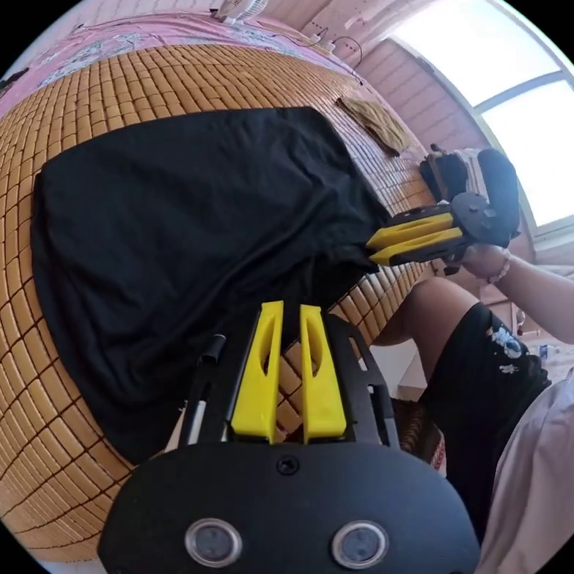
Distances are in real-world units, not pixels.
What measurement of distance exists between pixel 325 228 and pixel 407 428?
414 millimetres

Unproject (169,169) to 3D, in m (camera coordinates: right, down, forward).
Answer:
(-0.135, -0.136, 0.195)

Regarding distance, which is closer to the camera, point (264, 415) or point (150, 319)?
point (264, 415)

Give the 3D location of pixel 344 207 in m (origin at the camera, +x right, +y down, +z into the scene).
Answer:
(0.086, -0.122, 0.293)

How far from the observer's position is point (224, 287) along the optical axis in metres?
0.19

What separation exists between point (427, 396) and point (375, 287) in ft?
0.88

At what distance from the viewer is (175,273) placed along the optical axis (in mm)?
174

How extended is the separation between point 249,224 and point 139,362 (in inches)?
6.80

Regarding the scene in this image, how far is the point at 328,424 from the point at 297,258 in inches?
7.54

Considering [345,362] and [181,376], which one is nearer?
[345,362]

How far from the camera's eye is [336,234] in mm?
270

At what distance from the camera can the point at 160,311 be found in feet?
0.52

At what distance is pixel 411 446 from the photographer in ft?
0.92

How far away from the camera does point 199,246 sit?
190 millimetres

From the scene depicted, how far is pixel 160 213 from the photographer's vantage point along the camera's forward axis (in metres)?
0.18

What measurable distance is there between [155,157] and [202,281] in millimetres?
168

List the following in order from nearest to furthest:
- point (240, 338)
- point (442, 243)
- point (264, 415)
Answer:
point (264, 415)
point (240, 338)
point (442, 243)

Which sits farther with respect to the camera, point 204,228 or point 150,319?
point 204,228

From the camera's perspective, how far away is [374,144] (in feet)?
1.46

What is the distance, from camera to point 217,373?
0.07m

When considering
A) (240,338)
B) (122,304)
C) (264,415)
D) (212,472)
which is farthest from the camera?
(122,304)

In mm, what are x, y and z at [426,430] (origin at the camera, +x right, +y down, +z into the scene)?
(278, 283, 288)

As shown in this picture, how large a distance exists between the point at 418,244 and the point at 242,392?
0.732 feet
